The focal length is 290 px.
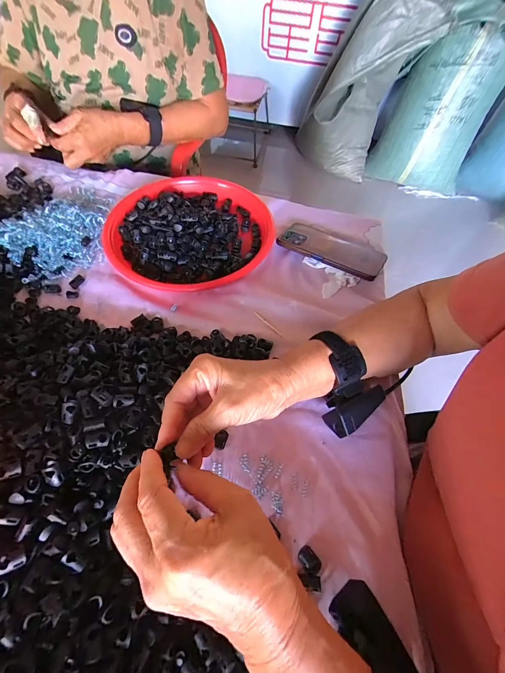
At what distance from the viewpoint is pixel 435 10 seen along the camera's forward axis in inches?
40.03

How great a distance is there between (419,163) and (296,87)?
78.9 centimetres

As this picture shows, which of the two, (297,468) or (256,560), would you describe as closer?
(256,560)

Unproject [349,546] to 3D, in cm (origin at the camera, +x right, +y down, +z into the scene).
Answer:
(9.1, 19.7, 27.0)

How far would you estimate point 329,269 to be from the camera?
0.438 meters

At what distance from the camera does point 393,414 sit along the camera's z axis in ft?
1.103

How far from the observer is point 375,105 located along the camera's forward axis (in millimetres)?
1325

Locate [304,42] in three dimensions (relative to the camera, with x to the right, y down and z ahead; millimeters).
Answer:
(257, -1442, 1413)

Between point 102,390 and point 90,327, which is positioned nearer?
point 102,390

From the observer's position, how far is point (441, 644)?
235mm

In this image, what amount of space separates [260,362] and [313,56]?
1.838 m

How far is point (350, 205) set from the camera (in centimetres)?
158.5

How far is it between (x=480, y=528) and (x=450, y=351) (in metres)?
0.195

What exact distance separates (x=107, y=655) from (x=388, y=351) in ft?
1.121

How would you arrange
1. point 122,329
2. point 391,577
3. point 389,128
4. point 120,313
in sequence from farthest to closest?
point 389,128
point 120,313
point 122,329
point 391,577

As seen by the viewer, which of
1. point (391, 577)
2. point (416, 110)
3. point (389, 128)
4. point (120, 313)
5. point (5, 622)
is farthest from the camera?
point (389, 128)

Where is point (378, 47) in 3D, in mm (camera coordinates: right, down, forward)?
(476, -1093, 1090)

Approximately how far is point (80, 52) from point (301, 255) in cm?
58.2

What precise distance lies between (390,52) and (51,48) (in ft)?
3.954

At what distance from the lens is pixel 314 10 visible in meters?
1.303

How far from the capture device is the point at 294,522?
279 millimetres

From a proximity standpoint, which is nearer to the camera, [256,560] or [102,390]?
[256,560]

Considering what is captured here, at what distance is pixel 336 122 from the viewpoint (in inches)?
50.63
